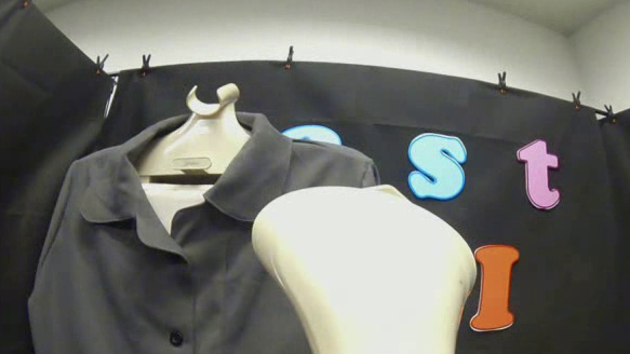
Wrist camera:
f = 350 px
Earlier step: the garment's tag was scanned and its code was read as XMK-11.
### Of the dark grey button-up shirt near (165, 326) and the spot near (376, 326), is the latter farther from the camera? Answer yes or no.
no

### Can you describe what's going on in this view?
A dark grey collared garment is on a cream hanger, with a smooth cream-white object close to the camera in front of it. Behind them is a black backdrop decorated with colourful letters, including a blue s, a pink t and an orange one lower down.

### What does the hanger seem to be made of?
The hanger looks like it's made of plastic.

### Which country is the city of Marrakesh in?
Morocco

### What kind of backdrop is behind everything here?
It's a dark sheet of material held up by small clips, with a pale wall showing above it.

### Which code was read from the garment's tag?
The tag's code was read as XMK-11.

